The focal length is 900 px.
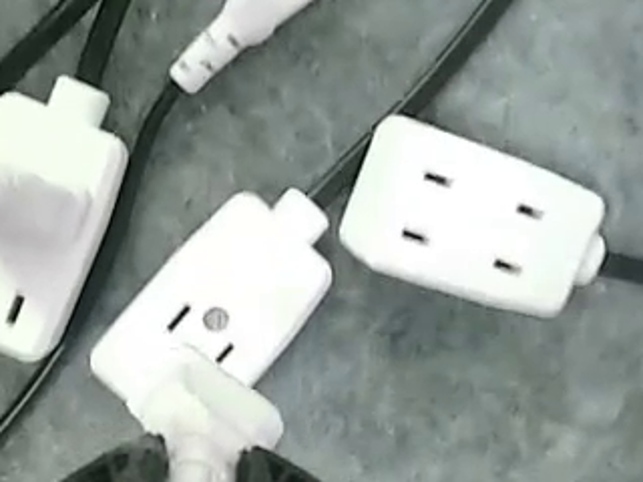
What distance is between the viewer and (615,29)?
211mm

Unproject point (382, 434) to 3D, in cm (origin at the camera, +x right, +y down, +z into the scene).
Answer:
(1.5, 4.6, 21.2)

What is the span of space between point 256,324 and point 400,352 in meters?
0.040

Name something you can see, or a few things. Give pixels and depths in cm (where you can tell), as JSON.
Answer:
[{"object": "white socket", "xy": [218, 290], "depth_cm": 18.6}, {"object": "white plug", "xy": [197, 414]}]

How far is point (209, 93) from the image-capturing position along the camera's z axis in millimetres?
201

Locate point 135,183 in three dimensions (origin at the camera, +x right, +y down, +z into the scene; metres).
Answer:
(-0.041, -0.013, 0.199)

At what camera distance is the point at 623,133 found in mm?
213

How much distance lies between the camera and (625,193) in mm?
214

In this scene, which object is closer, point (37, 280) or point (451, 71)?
point (37, 280)

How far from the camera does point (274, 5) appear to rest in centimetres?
18.6

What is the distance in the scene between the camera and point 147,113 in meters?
0.200

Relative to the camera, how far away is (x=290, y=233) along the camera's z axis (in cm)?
18.9

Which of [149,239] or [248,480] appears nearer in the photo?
[248,480]

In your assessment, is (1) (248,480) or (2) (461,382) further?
(2) (461,382)

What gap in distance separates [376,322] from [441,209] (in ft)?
0.119

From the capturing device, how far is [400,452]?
21.3 centimetres

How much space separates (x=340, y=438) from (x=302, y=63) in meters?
0.086
